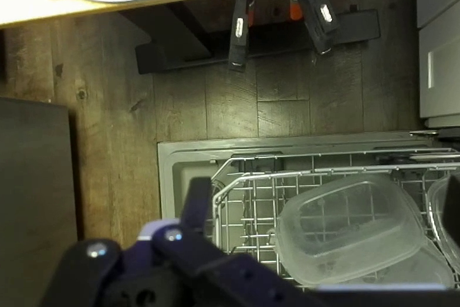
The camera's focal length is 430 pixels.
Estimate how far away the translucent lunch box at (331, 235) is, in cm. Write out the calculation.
Actual size ≈ 21.8 cm
Edges: (278, 258), (414, 202)
Apparent size = √((414 - 278)² + (258 - 202)²) = 147 px
Depth = focal length · actual size / apparent size = 430 · 21.8 / 147 = 63.8 cm
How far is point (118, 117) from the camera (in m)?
1.317
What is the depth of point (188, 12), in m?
0.845
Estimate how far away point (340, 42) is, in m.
1.183
